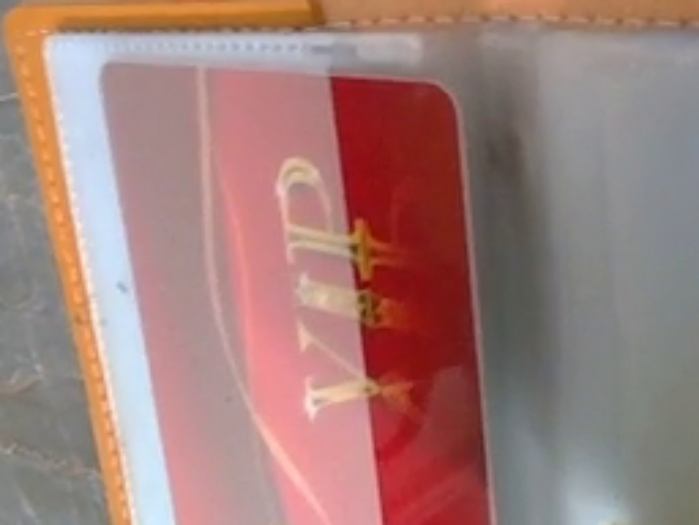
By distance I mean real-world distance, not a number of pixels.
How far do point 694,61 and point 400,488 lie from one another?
54 mm

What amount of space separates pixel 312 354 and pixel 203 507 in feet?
0.120

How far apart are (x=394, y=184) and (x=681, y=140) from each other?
28mm

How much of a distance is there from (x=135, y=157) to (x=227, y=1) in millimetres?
22

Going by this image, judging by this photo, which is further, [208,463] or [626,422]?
[208,463]

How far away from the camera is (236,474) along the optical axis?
0.437 feet

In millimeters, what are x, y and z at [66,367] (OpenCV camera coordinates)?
(-45, 16, 177)

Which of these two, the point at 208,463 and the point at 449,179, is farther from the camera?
the point at 208,463

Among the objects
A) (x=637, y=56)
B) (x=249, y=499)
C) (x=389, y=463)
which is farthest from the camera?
(x=249, y=499)

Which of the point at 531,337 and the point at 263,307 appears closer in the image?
the point at 531,337

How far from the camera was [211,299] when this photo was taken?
0.126 m

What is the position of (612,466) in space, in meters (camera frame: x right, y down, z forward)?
(0.024, 0.018, 0.096)

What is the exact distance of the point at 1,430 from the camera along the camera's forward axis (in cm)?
20.1

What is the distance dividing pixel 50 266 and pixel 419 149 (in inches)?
3.66

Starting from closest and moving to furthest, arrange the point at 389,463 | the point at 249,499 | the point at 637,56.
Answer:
the point at 637,56, the point at 389,463, the point at 249,499

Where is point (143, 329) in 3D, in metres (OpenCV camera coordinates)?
(-0.026, 0.008, 0.139)

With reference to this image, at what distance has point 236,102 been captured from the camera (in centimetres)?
11.1

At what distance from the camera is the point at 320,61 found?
10.1 cm

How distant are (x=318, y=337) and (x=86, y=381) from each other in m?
0.067

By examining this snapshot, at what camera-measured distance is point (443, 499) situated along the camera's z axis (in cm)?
10.7

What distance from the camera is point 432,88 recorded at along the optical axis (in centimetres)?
9.2

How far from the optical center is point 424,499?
4.28 inches

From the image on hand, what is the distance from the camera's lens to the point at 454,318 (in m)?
0.098
